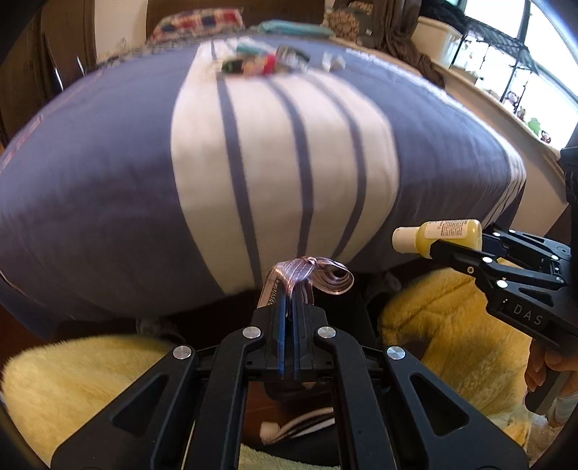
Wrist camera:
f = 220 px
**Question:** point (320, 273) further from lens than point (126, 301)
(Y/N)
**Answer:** N

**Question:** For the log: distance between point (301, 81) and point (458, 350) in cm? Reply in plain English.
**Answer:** It's about 43.7 centimetres.

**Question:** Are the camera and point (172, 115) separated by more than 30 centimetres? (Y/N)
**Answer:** N

